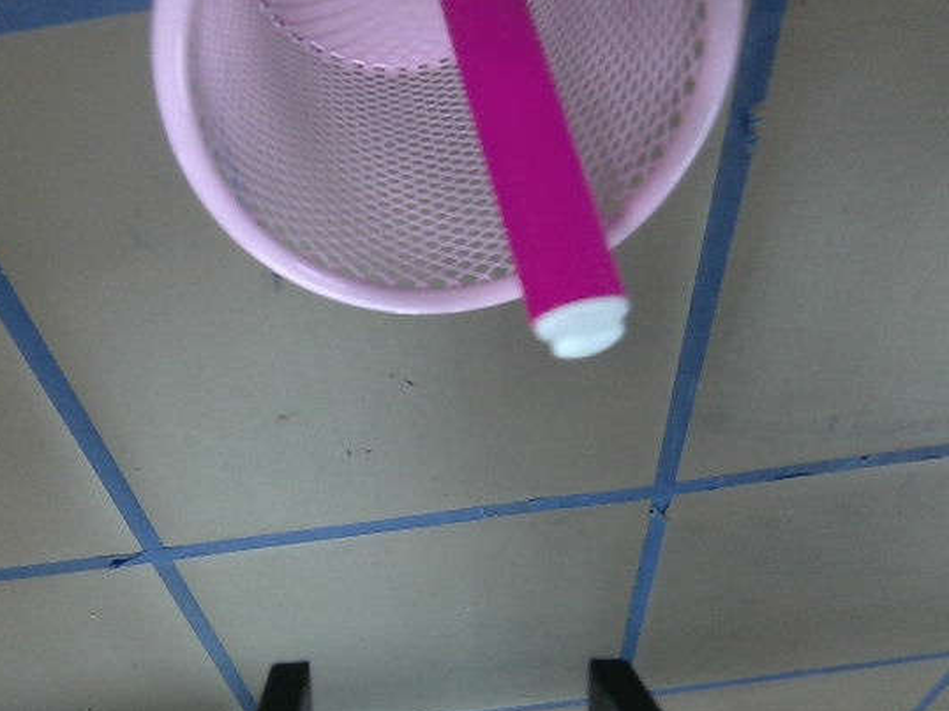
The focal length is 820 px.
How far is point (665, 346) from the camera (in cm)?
31.3
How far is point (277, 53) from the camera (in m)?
0.19
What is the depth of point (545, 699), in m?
0.55
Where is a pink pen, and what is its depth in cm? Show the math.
Position in the image: (563, 258)
Opposite edges: (491, 177), (575, 152)
Size in pixels = sqrt((575 - 491)^2 + (177 - 152)^2) = 88 px
True size: about 1.3 cm
Distance from the camera = focal length * true size / size in pixels = 820 * 1.3 / 88 = 12.1 cm
